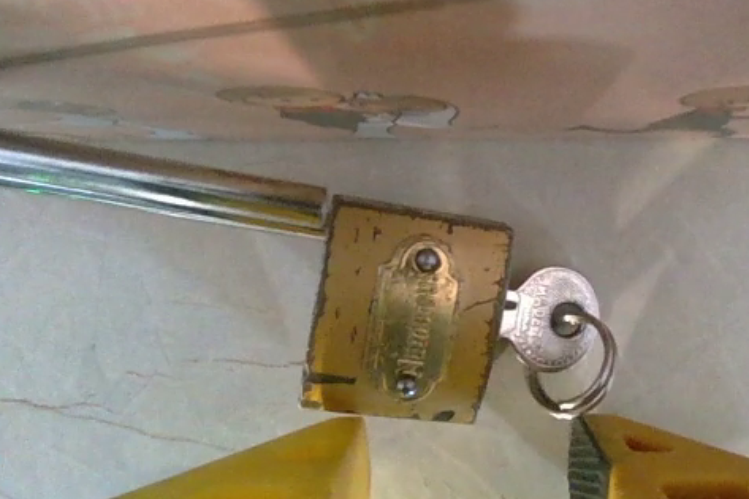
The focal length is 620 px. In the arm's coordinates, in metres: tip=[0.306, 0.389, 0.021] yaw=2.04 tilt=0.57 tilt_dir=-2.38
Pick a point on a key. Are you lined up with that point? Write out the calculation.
Key: at (545, 308)
Where the gripper would land: (476, 440)
Offset right in the image ≈ 0.012 m
Offset up in the image ≈ 0.021 m
Image right, in the arm's axes = (cos(yaw), sin(yaw)) = (cos(2.04), sin(2.04)) = (-0.452, 0.892)
Image up, in the arm's axes = (-sin(yaw), cos(yaw)) = (-0.892, -0.452)
Move = offset right × image right + offset up × image up = 0.012 × (-0.452, 0.892) + 0.021 × (-0.892, -0.452) = (-0.024, 0.001) m
Target = tip + move = (0.306, 0.389) + (-0.024, 0.001) = (0.282, 0.390) m
Distance to move = √((-0.024)² + 0.001²) = 0.024 m
Lined up (within 0.02 m)? 0.024 ≥ 0.02, so no
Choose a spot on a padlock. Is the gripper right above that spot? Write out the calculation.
Padlock: at (404, 309)
Where the gripper would land: (476, 440)
Offset right in the image ≈ -0.006 m
Offset up in the image ≈ 0.022 m
Image right, in the arm's axes = (cos(yaw), sin(yaw)) = (cos(2.04), sin(2.04)) = (-0.452, 0.892)
Image up, in the arm's axes = (-sin(yaw), cos(yaw)) = (-0.892, -0.452)
Move = offset right × image right + offset up × image up = -0.006 × (-0.452, 0.892) + 0.022 × (-0.892, -0.452) = (-0.017, -0.015) m
Target = tip + move = (0.306, 0.389) + (-0.017, -0.015) = (0.289, 0.374) m
Distance to move = √((-0.017)² + (-0.015)²) = 0.023 m
Lined up (within 0.02 m)? 0.023 ≥ 0.02, so no
